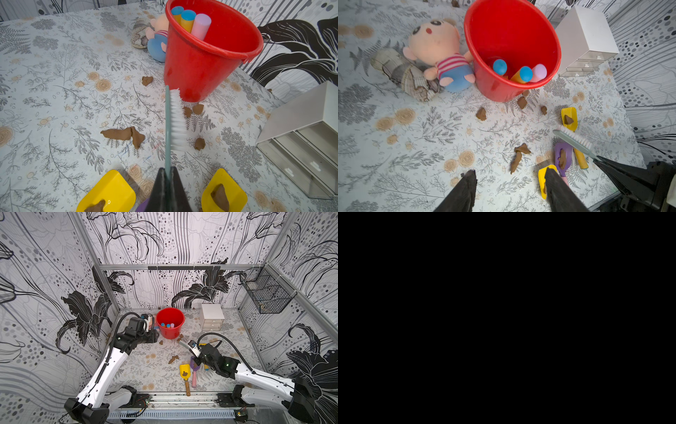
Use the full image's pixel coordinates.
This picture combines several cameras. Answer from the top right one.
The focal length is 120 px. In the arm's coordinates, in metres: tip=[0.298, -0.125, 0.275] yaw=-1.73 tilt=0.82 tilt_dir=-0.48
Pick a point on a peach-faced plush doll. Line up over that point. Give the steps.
Peach-faced plush doll: at (448, 62)
Spot straight below the gripper: (479, 154)
Error right in the picture: about -0.095 m
Error up in the picture: about 0.200 m
Picture right, in the arm's axes = (cos(yaw), sin(yaw)) = (cos(-1.73), sin(-1.73)) = (-0.159, -0.987)
Picture up, in the arm's axes = (-sin(yaw), cos(yaw)) = (0.987, -0.159)
Move = error right * picture right + error up * picture up = -0.095 * (-0.159, -0.987) + 0.200 * (0.987, -0.159) = (0.213, 0.062) m
Target = tip + move = (0.298, -0.125) + (0.213, 0.062) = (0.511, -0.063) m
Distance to move = sqrt(0.213^2 + 0.062^2) = 0.222 m
Lined up already (within 0.02 m)? 0.222 >= 0.02, so no
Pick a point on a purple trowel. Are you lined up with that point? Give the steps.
Purple trowel: at (568, 152)
Spot straight below the gripper: (479, 154)
Error right in the picture: about 0.299 m
Error up in the picture: about -0.002 m
Picture right, in the arm's axes = (cos(yaw), sin(yaw)) = (cos(-1.73), sin(-1.73)) = (-0.159, -0.987)
Picture up, in the arm's axes = (-sin(yaw), cos(yaw)) = (0.987, -0.159)
Move = error right * picture right + error up * picture up = 0.299 * (-0.159, -0.987) + (-0.002) * (0.987, -0.159) = (-0.050, -0.295) m
Target = tip + move = (0.298, -0.125) + (-0.050, -0.295) = (0.248, -0.420) m
Distance to move = sqrt((-0.050)^2 + (-0.295)^2) = 0.299 m
Lined up (within 0.02 m)? 0.299 >= 0.02, so no
